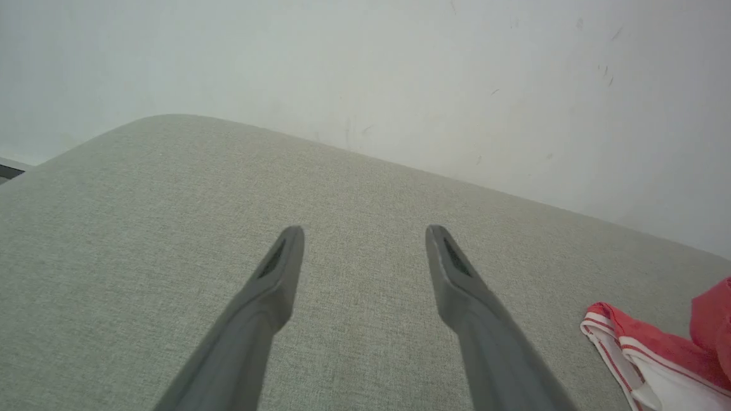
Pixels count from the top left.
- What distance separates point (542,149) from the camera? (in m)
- 0.578 m
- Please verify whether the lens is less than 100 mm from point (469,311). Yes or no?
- yes
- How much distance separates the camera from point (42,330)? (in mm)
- 187 mm
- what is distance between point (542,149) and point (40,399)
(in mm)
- 686 mm
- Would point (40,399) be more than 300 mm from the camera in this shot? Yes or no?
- no
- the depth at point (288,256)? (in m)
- 0.091 m
